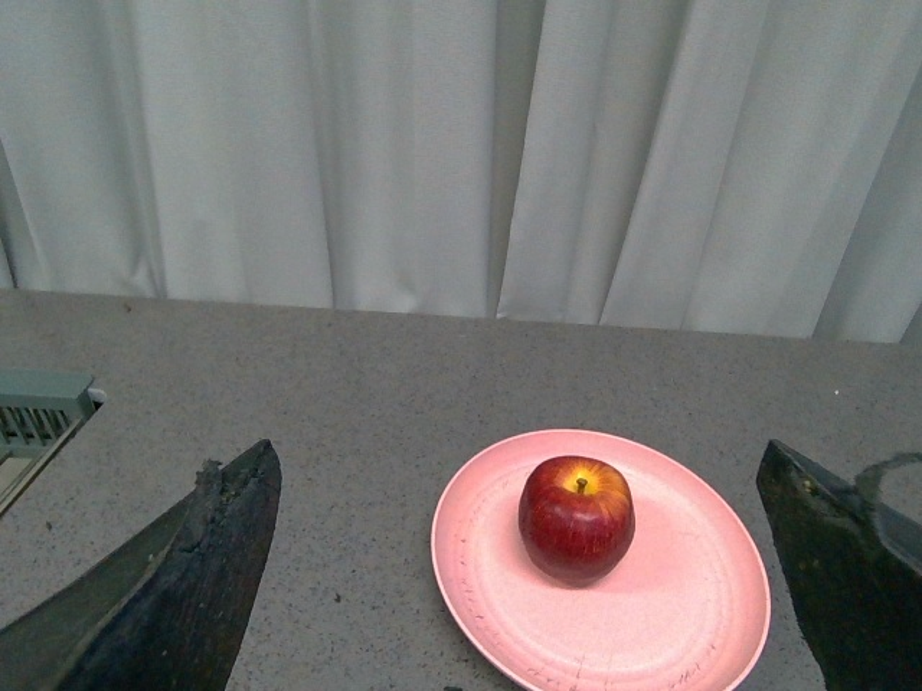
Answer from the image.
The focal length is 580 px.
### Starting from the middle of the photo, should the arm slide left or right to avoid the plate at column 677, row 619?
left

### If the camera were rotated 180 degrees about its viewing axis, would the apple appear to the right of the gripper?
no

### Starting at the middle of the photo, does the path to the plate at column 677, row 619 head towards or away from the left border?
away from

